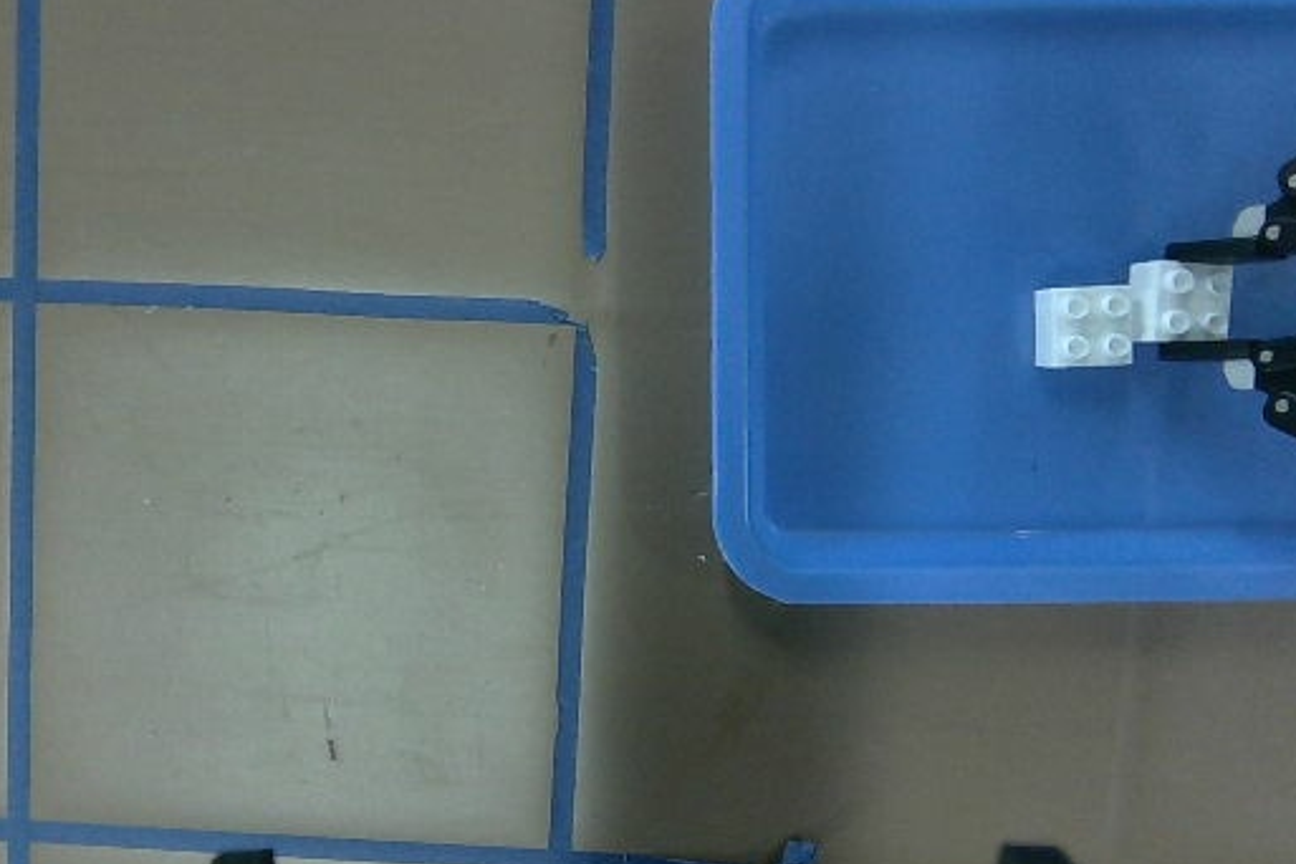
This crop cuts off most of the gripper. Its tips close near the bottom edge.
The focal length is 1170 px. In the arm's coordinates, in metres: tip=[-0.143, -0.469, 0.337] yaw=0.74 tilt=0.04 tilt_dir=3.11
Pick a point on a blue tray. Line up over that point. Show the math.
Blue tray: pixel (968, 117)
Where the gripper would land: (604, 508)
Gap right in the image ~ 0.151 m
Gap up in the image ~ 0.161 m
Image right, in the arm's axes = (cos(yaw), sin(yaw)) = (cos(0.74), sin(0.74)) = (0.738, 0.674)
Image up, in the arm's axes = (-sin(yaw), cos(yaw)) = (-0.674, 0.738)
Move = gap right * image right + gap up * image up = 0.151 * (0.738, 0.674) + 0.161 * (-0.674, 0.738) = (0.003, 0.221) m
Goal = tip + move = (-0.143, -0.469) + (0.003, 0.221) = (-0.140, -0.248) m
Length of the move = sqrt(0.003**2 + 0.221**2) = 0.221 m
Lined up before moving (within 0.02 m)? 0.221 >= 0.02, so no
